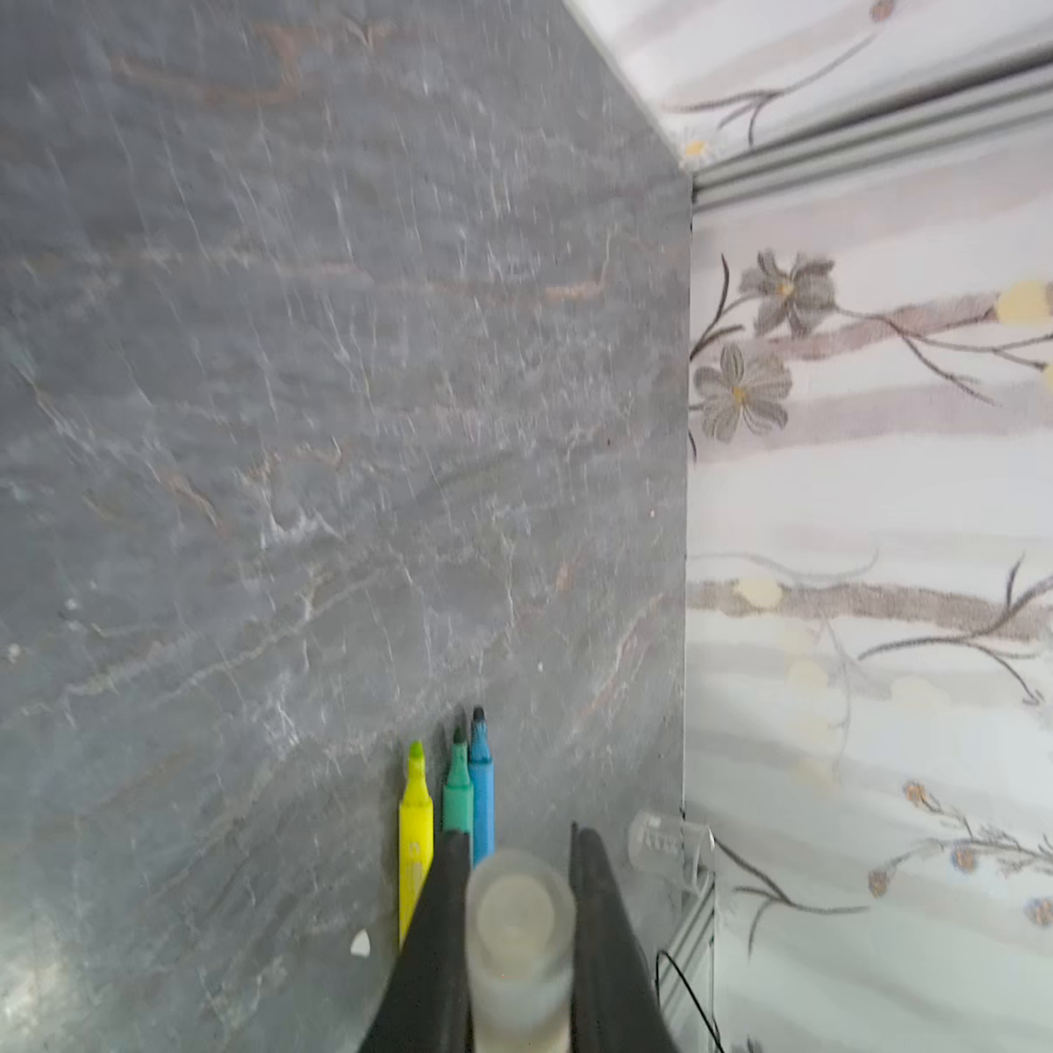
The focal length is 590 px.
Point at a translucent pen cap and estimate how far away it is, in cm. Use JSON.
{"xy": [519, 920], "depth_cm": 7.2}
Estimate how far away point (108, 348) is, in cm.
16.8
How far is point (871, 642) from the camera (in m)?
0.591
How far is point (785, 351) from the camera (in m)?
0.626
